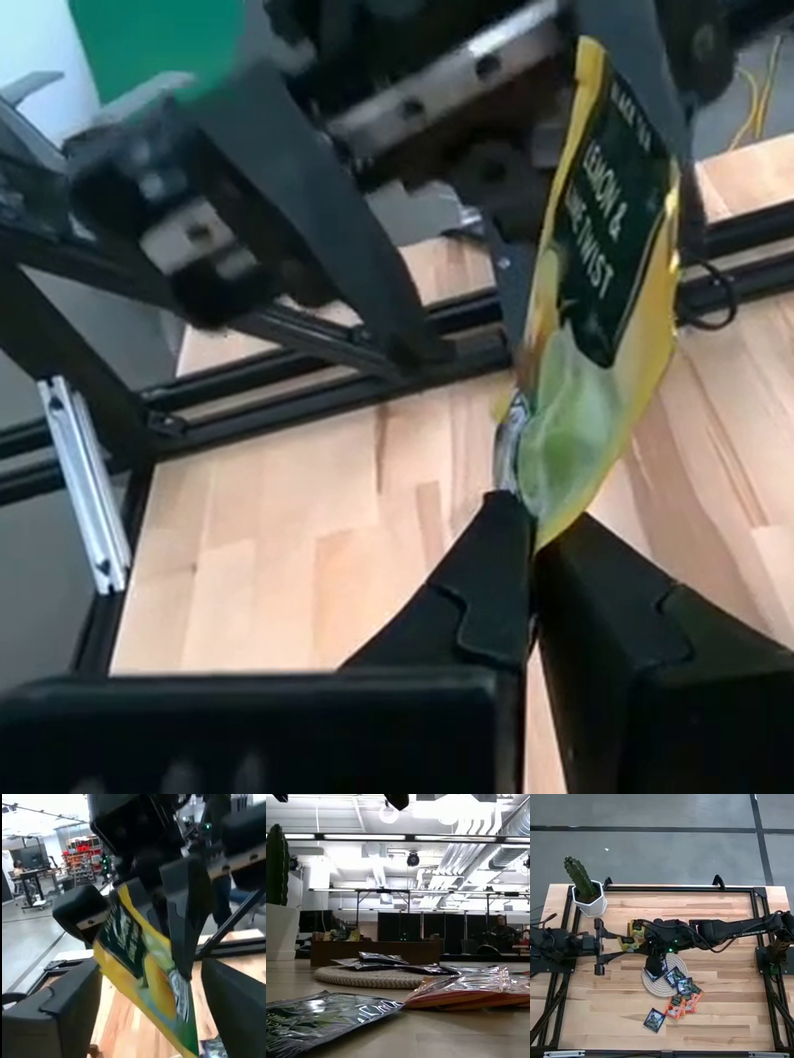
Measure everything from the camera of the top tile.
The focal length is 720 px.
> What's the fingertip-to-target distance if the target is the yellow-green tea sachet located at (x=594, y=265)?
That's about 3.9 centimeters.
